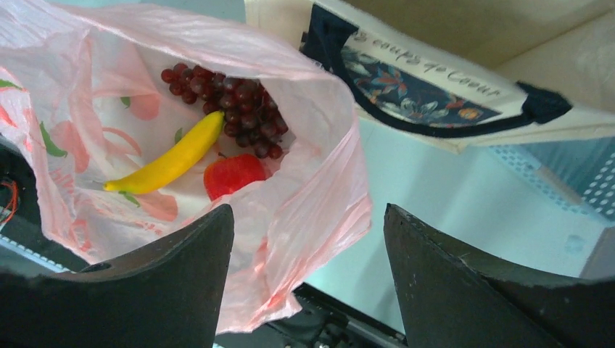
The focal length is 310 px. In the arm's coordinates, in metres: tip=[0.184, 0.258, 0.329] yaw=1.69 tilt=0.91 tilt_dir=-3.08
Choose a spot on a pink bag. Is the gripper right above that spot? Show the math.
Pink bag: pixel (297, 224)
Spot straight below the gripper: (303, 204)
Offset right in the image ≈ -0.004 m
Offset up in the image ≈ -0.013 m
Image right, in the arm's axes = (cos(yaw), sin(yaw)) = (cos(1.69), sin(1.69)) = (-0.119, 0.993)
Image up, in the arm's axes = (-sin(yaw), cos(yaw)) = (-0.993, -0.119)
Move = offset right × image right + offset up × image up = -0.004 × (-0.119, 0.993) + (-0.013) × (-0.993, -0.119) = (0.013, -0.002) m
New position = tip + move = (0.184, 0.258) + (0.013, -0.002) = (0.197, 0.256) m
Length of the move = √(0.013² + (-0.002)²) = 0.013 m
Lined up (within 0.02 m)? 0.013 < 0.02, so yes
